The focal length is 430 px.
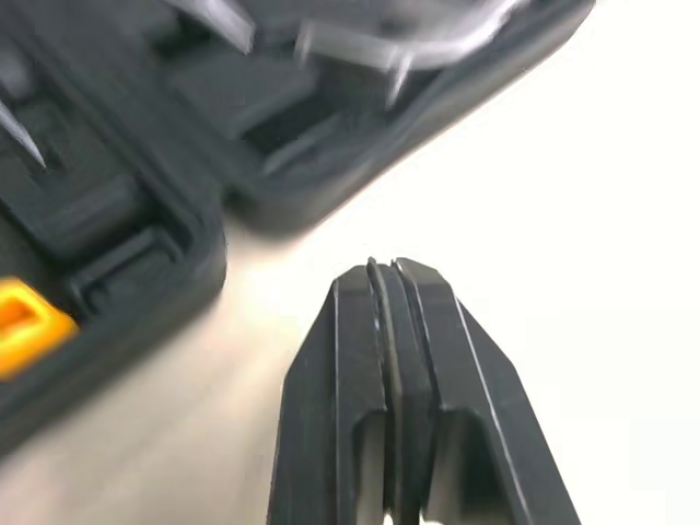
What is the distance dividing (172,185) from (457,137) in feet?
0.40

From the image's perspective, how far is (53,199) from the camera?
12.8 centimetres

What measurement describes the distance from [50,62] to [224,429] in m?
0.14

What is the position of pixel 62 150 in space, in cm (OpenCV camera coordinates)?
(-9.3, -3.7, 13.6)

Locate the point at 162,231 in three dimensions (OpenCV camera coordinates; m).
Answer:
(-0.057, -0.010, 0.129)

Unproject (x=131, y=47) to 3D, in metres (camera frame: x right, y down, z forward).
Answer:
(-0.082, -0.081, 0.159)

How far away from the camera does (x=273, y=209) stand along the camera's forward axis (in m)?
0.14

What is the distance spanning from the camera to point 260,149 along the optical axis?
0.15 m

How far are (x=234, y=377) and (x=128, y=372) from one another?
0.03 meters

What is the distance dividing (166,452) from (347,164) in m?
0.10

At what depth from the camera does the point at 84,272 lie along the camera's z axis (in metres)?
0.12

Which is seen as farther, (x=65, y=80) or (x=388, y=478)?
(x=65, y=80)

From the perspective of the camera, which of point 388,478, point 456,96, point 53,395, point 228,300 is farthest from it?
point 456,96

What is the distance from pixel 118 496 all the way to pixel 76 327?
4.4 centimetres

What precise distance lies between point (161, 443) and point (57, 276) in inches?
2.24

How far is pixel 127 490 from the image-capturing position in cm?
10.8

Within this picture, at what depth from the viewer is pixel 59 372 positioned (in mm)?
101

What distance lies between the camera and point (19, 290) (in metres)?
0.11

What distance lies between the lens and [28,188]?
129 millimetres

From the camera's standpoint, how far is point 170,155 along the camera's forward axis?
137 millimetres

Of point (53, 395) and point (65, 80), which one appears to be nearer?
point (53, 395)

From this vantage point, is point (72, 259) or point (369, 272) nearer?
point (369, 272)

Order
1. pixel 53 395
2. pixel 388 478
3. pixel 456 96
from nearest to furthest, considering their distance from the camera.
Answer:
pixel 388 478 < pixel 53 395 < pixel 456 96
